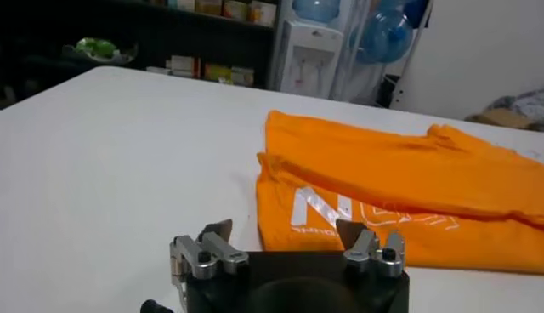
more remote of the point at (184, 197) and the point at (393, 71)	the point at (393, 71)
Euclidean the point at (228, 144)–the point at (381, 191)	205 mm
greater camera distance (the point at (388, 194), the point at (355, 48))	the point at (355, 48)
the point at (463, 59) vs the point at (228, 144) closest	the point at (228, 144)
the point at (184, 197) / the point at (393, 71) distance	2052 mm
